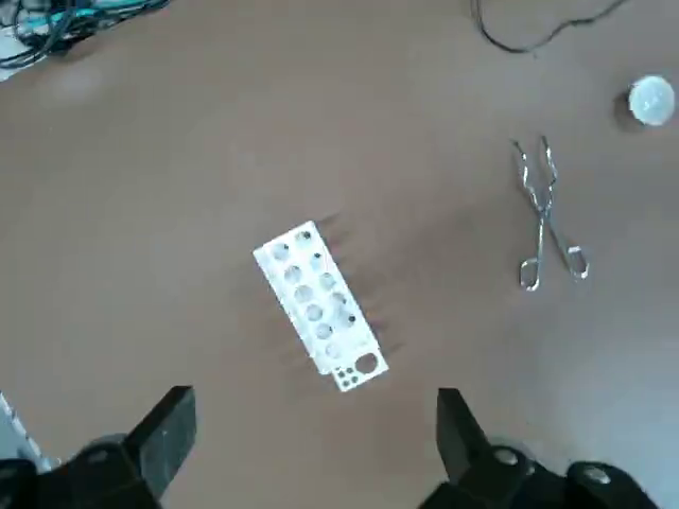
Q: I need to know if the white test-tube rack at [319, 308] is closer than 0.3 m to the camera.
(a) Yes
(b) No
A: b
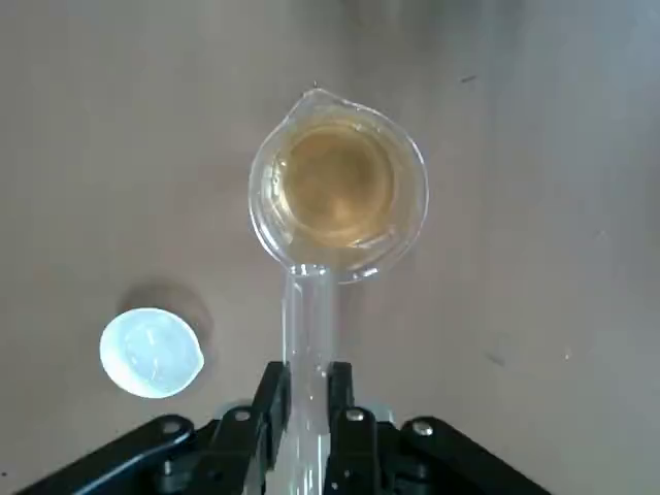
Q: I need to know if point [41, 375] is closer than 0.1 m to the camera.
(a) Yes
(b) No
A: b
